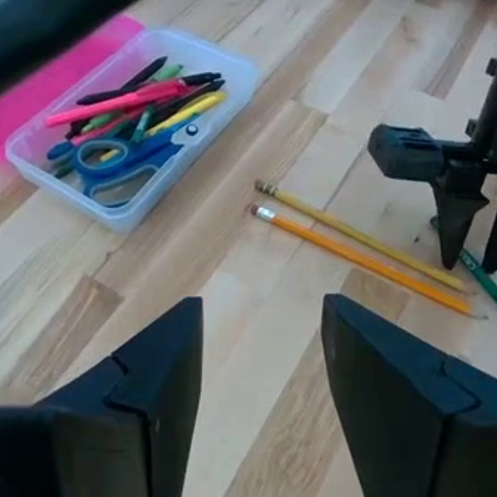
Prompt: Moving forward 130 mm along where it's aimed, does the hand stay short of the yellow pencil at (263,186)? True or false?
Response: True

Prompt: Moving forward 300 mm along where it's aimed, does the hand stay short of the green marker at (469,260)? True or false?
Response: False

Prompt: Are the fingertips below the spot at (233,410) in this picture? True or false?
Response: False

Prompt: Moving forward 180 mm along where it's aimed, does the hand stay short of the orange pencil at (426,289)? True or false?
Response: True

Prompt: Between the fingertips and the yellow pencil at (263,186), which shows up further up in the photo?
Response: The yellow pencil at (263,186)

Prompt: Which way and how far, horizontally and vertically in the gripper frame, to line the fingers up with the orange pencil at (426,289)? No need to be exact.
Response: Right: 14 cm; down: 10 cm

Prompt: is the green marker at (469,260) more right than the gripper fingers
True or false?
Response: True

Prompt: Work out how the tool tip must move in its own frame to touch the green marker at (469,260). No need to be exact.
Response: Right: 18 cm; down: 9 cm; forward: 24 cm

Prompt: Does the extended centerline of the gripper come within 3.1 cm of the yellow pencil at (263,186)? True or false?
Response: False

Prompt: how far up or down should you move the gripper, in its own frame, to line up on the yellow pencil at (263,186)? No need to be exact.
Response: Down: 5 cm

